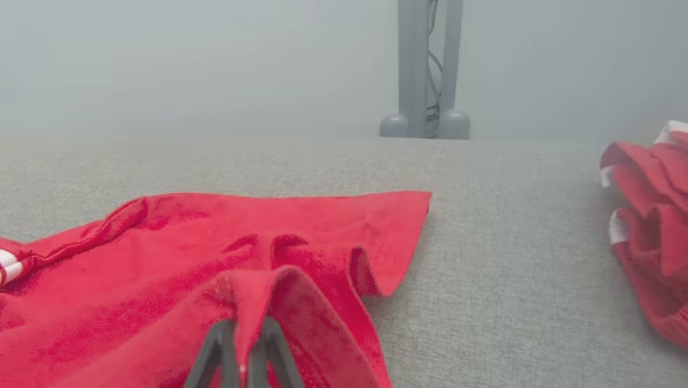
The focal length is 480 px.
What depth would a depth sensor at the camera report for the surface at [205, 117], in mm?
794 mm

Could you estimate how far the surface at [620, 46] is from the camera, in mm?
632 mm

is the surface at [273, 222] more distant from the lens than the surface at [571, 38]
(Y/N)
N

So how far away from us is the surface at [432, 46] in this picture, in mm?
680 mm

